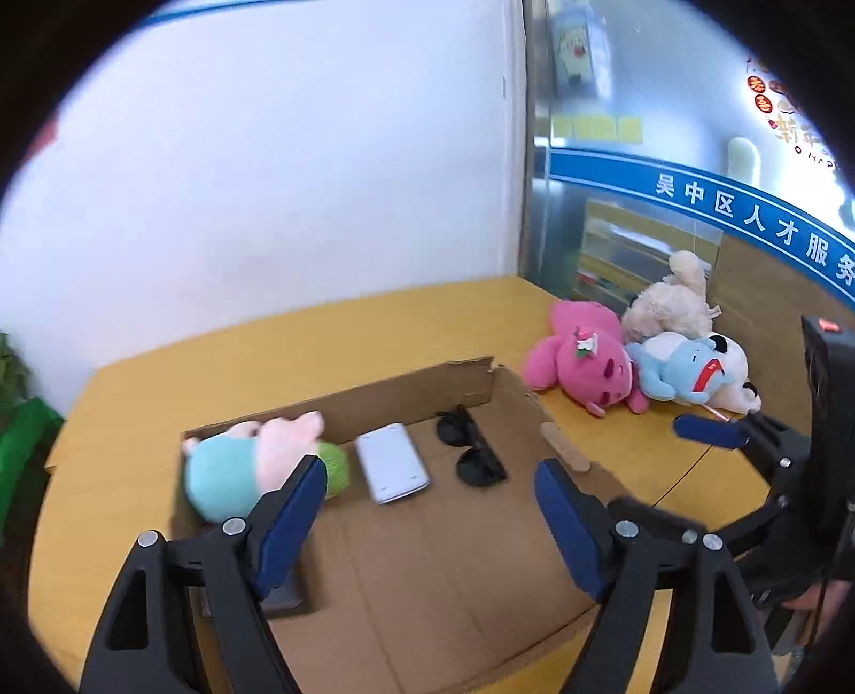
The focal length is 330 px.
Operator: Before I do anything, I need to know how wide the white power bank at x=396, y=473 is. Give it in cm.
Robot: 6.6
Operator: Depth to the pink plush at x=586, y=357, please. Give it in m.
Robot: 0.447
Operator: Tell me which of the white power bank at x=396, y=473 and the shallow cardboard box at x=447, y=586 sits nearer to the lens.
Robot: shallow cardboard box
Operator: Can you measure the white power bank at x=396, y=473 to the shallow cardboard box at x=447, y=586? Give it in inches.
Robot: 5.6
